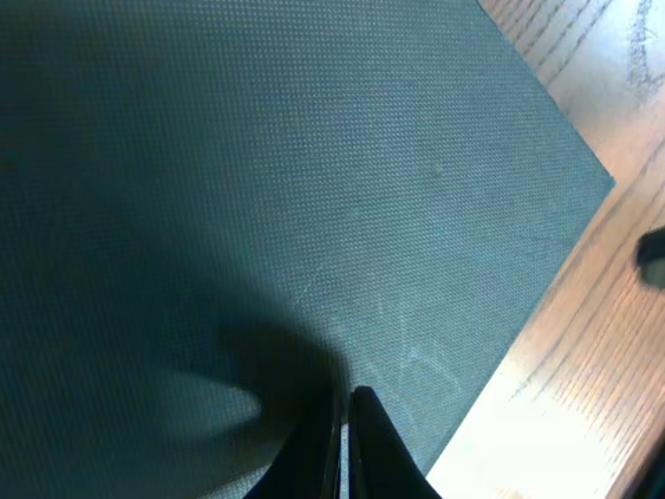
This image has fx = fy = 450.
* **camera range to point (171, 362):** 8.3 cm
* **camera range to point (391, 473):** 6.0 cm
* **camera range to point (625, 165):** 23.1 cm
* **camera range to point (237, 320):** 8.7 cm
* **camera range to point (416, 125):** 9.6 cm
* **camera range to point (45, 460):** 7.8 cm
